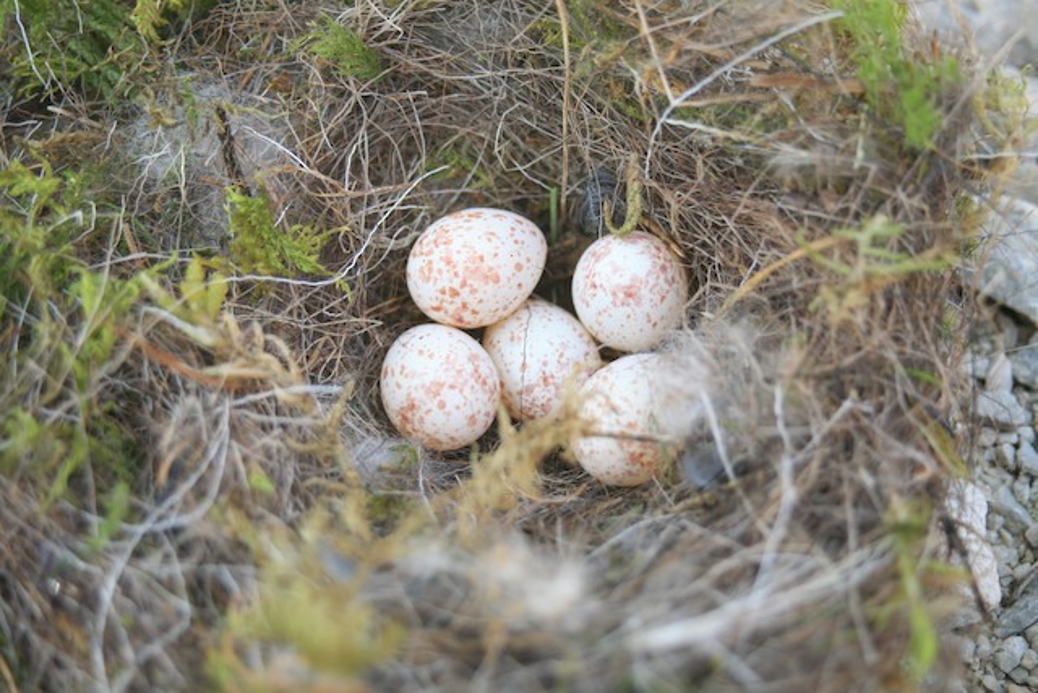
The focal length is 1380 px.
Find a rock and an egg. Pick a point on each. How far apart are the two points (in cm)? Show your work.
Rock: pixel (975, 538), depth ≈ 15.4 cm
Egg: pixel (476, 266), depth ≈ 16.0 cm
Gap in the image plane ≈ 6.4 cm
Depth gap = 16.0 - 15.4 = 0.6 cm
Total distance = √(gap in the image plane² + depth gap²) = √(6.4² + 0.6²) = 6.4 cm
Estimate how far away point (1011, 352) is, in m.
0.176
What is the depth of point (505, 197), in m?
0.176
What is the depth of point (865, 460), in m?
0.134
